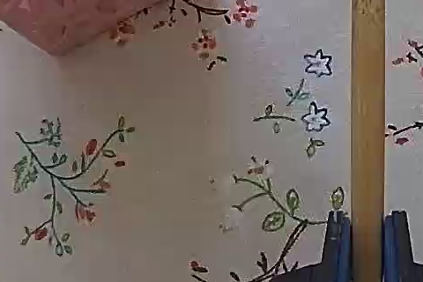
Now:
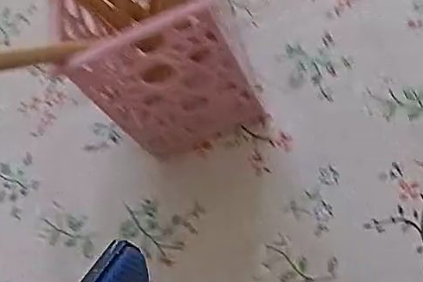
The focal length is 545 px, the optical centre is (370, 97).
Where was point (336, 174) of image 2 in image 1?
[328, 60]
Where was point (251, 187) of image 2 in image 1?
[201, 87]
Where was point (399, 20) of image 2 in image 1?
out of view
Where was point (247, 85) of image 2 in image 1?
out of view
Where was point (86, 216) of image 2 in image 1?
out of view
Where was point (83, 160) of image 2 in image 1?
out of view
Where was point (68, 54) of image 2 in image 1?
out of view
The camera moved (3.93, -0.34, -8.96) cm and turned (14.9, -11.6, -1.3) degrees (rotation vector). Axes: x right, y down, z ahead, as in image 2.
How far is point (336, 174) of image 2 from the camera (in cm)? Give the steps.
In image 1: (328, 60)
Lens distortion: small
Without the rotation = (328, 60) rotated by (-14.9, 11.6, 1.3) degrees = (439, 204)
Disparity in x = 439 - 336 = 103 px
Pixels from centre = 439 - 370 = 69 px
Depth = (focal length × move right - pixels from centre × move ahead) / disparity = (545 × 3.93 - 69 × (-8.96)) / 103 = (2141.85 - (-618.24)) / 103 = 2760.09 / 103 = 26.8 cm
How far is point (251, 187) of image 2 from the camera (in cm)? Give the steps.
In image 1: (201, 87)
Lens distortion: too large to triangulate
Depth by eye ≈ 26.6 cm
